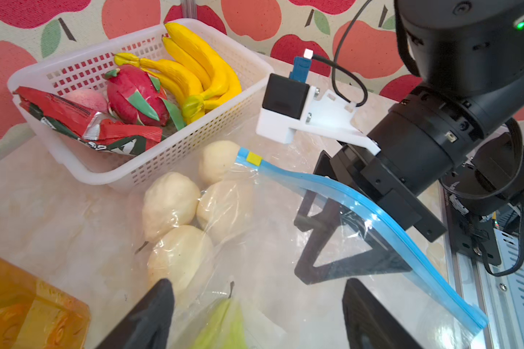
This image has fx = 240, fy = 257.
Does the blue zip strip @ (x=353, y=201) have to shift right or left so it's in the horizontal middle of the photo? left
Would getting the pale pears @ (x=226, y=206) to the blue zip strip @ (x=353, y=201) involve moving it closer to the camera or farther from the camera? closer
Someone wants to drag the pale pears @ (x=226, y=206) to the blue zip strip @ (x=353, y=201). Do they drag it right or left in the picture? right
